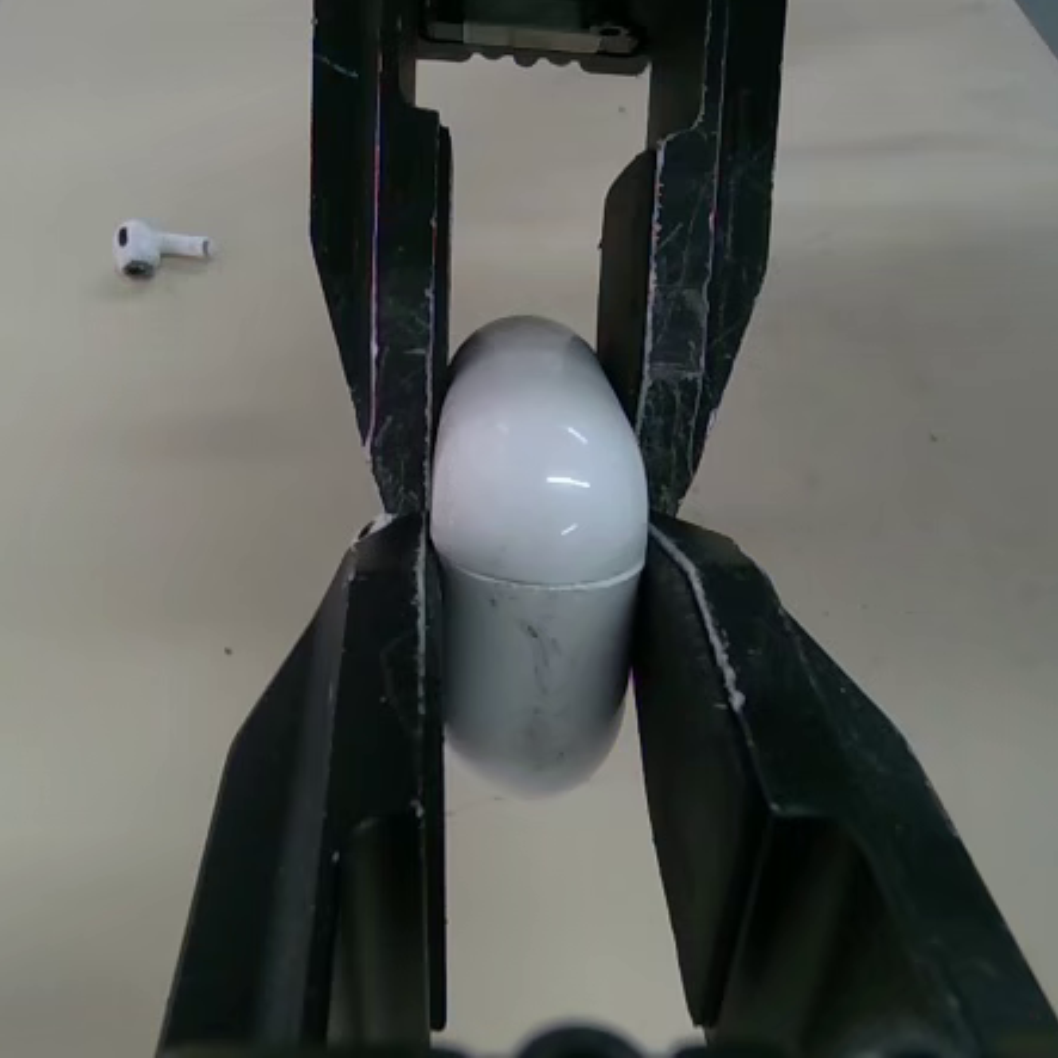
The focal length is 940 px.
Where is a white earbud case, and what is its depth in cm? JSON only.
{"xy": [524, 674], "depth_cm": 8.1}
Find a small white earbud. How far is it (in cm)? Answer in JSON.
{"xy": [158, 244], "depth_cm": 28.0}
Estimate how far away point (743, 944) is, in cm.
6.6
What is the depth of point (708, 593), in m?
0.074
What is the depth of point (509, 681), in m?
0.082
